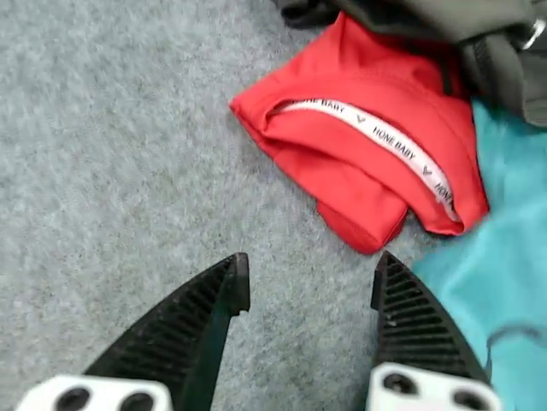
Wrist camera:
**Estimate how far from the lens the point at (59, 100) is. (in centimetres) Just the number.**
21.3

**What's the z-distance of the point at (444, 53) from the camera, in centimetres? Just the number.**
22.1

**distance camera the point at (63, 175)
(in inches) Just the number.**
8.2

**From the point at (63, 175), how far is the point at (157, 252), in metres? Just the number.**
0.064

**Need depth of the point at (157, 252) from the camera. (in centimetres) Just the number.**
20.6

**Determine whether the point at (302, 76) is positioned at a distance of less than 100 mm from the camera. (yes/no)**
no

